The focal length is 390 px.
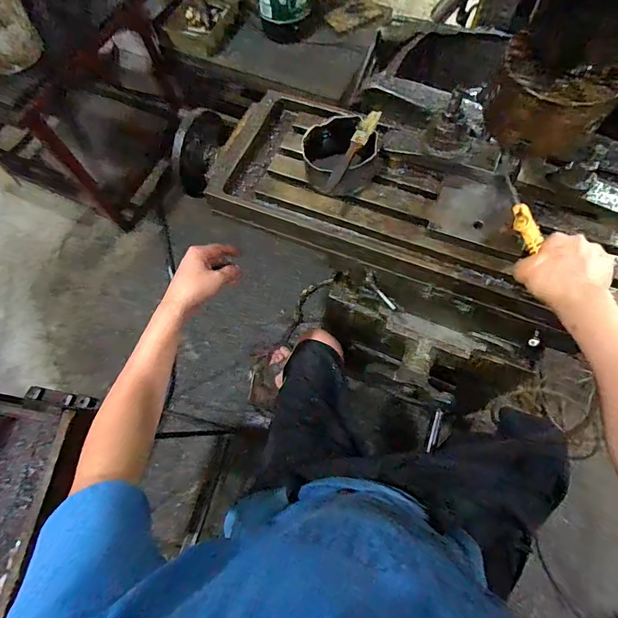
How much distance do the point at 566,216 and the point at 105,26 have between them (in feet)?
5.078

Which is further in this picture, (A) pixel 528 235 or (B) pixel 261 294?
(B) pixel 261 294

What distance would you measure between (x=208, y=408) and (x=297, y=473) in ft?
2.787

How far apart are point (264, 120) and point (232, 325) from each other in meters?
0.900

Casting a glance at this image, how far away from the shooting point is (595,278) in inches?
16.87

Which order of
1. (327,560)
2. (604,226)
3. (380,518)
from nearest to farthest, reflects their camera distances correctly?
1. (327,560)
2. (380,518)
3. (604,226)

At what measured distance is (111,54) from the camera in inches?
69.19

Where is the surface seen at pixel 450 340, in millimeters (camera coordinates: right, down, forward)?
(243, 54, 671)

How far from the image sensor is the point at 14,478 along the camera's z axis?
624 mm

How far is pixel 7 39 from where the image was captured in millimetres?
990

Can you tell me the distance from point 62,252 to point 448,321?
1.618 m

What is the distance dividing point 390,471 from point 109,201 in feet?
5.070

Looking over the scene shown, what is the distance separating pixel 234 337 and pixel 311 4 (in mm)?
1166

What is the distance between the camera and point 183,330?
1.416 m

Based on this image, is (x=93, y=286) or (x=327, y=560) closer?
(x=327, y=560)

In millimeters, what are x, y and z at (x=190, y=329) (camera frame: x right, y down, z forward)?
(-433, 74, 1430)

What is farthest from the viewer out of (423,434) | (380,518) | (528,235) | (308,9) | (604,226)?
(308,9)

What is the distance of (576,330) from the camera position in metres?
0.396

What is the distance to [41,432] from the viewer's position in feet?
2.120

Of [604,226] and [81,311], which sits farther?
[81,311]

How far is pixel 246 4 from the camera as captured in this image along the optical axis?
142.8 centimetres

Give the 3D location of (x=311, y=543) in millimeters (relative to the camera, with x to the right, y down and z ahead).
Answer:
(2, 203, 337)

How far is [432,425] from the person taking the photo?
2.239ft
